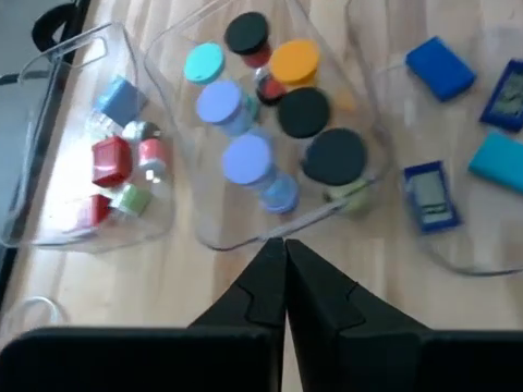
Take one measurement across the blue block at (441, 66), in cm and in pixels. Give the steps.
True size ≈ 3.8 cm
Edge pixels: (425, 82), (454, 55)
Apparent size = sqrt((454 - 425)^2 + (82 - 55)^2) = 40 px
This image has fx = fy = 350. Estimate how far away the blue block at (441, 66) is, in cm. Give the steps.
Distance = focal length * true size / apparent size = 350 * 3.8 / 40 = 33.2 cm
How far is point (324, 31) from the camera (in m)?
0.436
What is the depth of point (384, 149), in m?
0.362
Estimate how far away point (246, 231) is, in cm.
39.1
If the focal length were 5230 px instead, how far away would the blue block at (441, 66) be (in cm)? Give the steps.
Distance = focal length * true size / apparent size = 5230 * 3.8 / 40 = 496.9 cm
